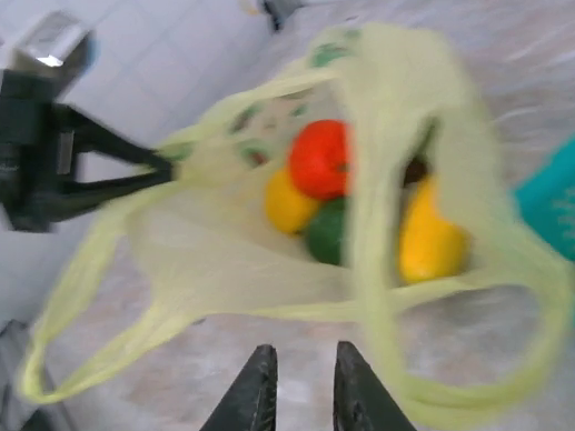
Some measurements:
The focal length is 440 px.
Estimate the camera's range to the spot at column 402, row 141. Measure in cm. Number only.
17.7
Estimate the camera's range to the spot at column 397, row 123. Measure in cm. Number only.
18.3
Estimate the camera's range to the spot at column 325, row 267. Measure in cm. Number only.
34.1
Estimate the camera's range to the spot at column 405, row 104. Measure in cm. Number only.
18.8
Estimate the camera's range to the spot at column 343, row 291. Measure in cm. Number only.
33.5
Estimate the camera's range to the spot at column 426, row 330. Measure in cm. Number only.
33.4
